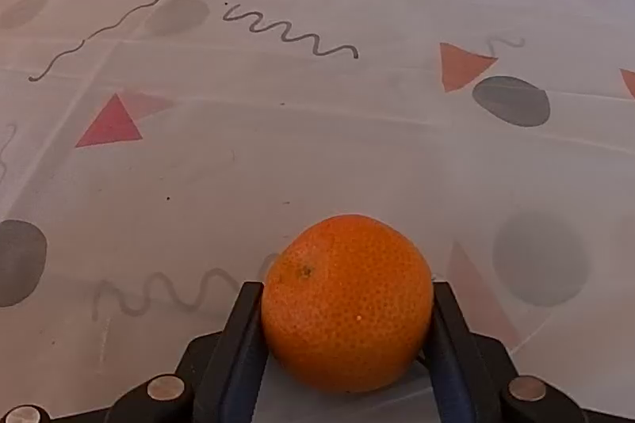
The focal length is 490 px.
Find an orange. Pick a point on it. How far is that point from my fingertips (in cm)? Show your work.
Where the fingertips would meet: at (348, 300), depth ≈ 12.9 cm
Orange: at (348, 294), depth ≈ 9.6 cm
Ahead = object depth - fingertip depth = 9.6 - 12.9 = -3.3 cm
Right of the fingertips ≈ 0.0 cm
Down from the fingertips ≈ -1.1 cm
Straight-line distance = √(ahead² + right² + down²) = √((-3.3)² + 0.0² + (-1.1)²) = 3.5 cm
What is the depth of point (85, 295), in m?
0.12
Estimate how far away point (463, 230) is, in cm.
14.0
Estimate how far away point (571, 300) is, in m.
0.12
